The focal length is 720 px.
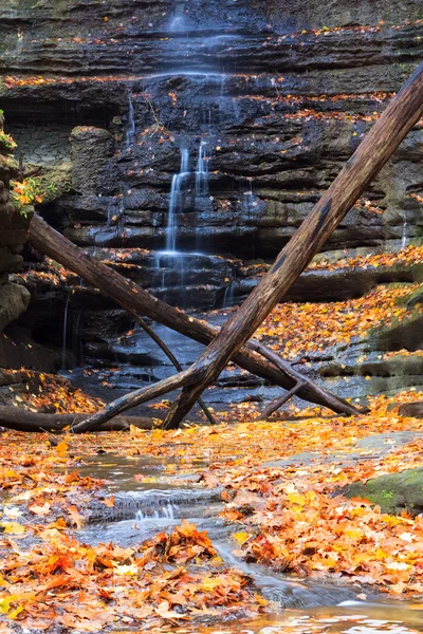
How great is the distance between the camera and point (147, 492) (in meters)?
4.93

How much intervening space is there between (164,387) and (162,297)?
9857 millimetres

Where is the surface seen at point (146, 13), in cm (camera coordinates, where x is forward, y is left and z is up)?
(2292, 207, 968)

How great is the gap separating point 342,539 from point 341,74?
1943cm

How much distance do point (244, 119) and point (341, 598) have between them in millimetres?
18437

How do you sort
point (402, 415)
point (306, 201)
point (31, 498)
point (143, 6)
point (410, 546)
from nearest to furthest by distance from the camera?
point (410, 546) → point (31, 498) → point (402, 415) → point (306, 201) → point (143, 6)

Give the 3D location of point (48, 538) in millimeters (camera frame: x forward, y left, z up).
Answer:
(3912, 888, -1204)

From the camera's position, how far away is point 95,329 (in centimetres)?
1780

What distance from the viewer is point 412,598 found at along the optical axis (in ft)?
10.2

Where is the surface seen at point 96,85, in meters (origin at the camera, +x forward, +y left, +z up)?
(20.98, 3.34, 6.77)

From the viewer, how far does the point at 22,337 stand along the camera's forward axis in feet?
49.1

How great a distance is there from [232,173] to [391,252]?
4.87 metres

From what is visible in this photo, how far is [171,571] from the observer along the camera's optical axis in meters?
3.43

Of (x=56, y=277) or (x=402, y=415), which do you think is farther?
(x=56, y=277)

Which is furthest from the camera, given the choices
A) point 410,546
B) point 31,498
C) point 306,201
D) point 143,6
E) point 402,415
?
point 143,6

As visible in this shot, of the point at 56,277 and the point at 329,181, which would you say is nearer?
the point at 56,277

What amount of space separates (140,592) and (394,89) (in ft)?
65.8

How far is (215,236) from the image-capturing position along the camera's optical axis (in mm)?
19391

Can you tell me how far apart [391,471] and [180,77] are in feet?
60.1

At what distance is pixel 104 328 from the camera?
1778 centimetres

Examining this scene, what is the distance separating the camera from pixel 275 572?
11.7 feet

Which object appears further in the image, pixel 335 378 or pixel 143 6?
pixel 143 6

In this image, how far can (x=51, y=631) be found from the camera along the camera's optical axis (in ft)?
8.68
